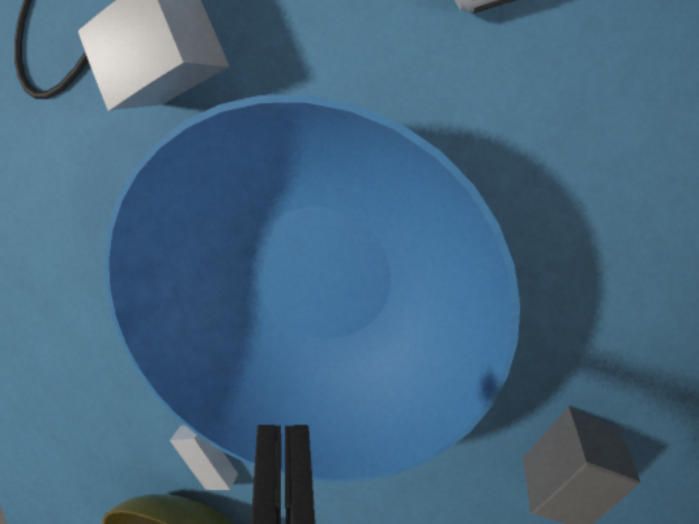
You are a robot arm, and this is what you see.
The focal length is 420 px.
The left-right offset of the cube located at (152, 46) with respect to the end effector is 5.8 cm left.
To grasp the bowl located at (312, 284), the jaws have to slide right.
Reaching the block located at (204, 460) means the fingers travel 6.6 cm left, 16.9 cm down and 13.0 cm forward.
